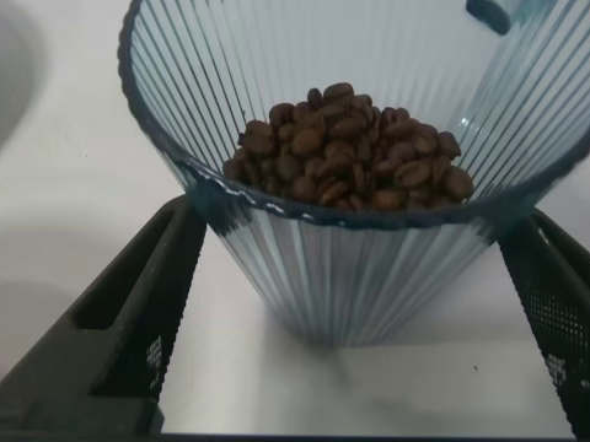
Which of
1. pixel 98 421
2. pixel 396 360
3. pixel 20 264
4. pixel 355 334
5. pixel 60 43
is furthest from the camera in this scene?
pixel 60 43

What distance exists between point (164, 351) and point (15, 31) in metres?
0.26

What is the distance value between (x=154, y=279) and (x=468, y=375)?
4.67 inches

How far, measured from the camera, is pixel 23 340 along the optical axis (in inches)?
6.24

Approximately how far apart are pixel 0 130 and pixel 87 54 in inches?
2.54

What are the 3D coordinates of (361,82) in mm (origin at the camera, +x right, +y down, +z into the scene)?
(25, -51, 145)

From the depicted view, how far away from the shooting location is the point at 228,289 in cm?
16.5

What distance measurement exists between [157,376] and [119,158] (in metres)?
0.14

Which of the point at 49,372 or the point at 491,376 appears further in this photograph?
the point at 491,376

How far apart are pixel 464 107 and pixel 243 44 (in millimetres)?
75

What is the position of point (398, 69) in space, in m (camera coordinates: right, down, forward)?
(0.037, -0.054, 0.141)

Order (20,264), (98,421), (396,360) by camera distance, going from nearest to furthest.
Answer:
(98,421) → (396,360) → (20,264)

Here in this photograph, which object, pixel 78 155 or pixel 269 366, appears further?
pixel 78 155

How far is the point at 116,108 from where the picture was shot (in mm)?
216

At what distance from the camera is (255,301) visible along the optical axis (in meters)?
0.16

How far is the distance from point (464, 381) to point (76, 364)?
0.13m

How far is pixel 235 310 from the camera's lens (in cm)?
16.0

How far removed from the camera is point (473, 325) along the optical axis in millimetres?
152

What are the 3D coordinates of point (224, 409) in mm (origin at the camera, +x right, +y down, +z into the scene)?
(-25, 67, 143)

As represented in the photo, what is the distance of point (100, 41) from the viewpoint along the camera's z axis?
245 millimetres

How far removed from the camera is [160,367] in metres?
0.09

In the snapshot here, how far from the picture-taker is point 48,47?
244mm

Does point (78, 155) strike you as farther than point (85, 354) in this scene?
Yes
